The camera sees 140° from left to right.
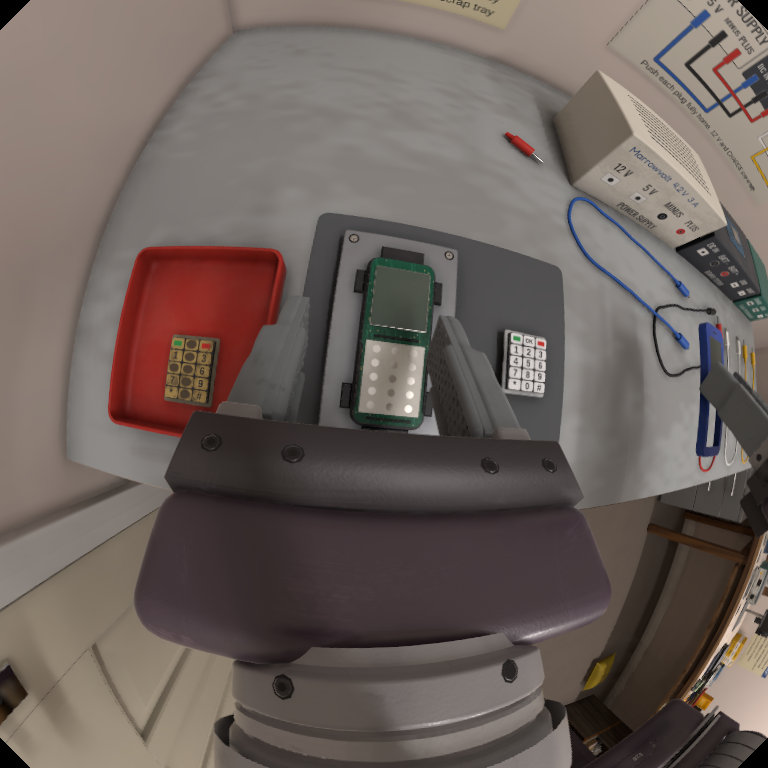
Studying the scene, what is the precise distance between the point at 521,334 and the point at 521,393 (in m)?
0.045

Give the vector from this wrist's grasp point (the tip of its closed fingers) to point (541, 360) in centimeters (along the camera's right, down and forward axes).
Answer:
(12.9, 0.8, 7.2)

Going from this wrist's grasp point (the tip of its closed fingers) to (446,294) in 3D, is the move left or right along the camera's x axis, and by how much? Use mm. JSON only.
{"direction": "right", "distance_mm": 50}

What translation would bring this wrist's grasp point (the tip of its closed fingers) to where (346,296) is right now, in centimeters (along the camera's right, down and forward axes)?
(-1.9, -3.1, 4.9)

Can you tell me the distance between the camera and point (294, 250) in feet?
0.696

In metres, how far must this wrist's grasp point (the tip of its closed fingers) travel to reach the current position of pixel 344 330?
0.053

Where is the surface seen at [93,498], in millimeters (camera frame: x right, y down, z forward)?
(-298, 118, 209)

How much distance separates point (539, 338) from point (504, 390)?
54 millimetres

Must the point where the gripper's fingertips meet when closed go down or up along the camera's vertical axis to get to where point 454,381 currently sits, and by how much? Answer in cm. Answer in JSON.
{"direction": "down", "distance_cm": 2.5}

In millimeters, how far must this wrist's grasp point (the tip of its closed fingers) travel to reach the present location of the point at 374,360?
41

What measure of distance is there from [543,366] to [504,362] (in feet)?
0.113

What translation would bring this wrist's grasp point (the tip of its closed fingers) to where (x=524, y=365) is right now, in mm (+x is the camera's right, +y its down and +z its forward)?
(111, 12, 68)

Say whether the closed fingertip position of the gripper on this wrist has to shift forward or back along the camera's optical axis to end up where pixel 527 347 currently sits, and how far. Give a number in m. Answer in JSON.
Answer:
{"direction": "forward", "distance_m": 0.070}

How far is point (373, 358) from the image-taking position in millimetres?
190

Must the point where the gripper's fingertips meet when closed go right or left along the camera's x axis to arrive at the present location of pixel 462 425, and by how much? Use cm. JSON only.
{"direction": "right", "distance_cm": 3.4}

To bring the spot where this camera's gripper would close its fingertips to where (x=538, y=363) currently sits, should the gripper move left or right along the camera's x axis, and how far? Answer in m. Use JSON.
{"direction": "right", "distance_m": 0.125}

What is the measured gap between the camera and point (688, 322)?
11.48 inches

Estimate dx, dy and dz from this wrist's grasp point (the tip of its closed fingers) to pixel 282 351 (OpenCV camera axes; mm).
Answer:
(-28, 15, -49)

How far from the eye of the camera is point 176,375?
0.185 m

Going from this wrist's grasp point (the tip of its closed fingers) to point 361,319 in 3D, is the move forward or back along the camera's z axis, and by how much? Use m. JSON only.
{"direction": "forward", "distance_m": 0.043}
